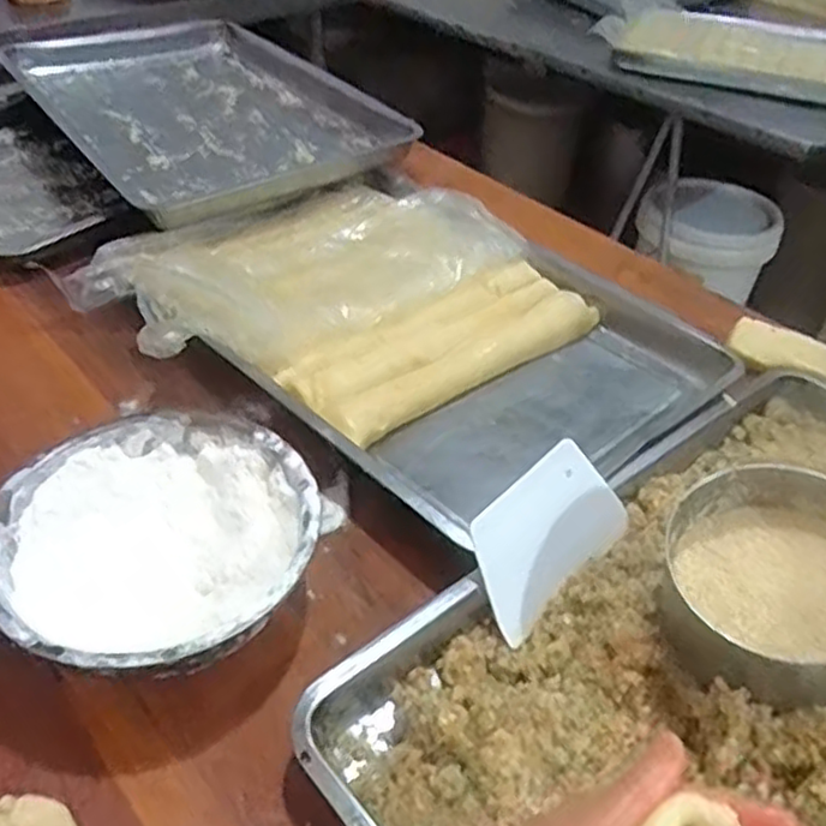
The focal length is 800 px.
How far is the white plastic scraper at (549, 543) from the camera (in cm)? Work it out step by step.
Opposite edges: (617, 495), (494, 620)
Real size ≈ 13.0 cm
Apparent size = √((617 - 494)² + (620 - 495)²) = 175 px
Depth = focal length × real size / apparent size = 800 × 13.0 / 175 = 59.4 cm
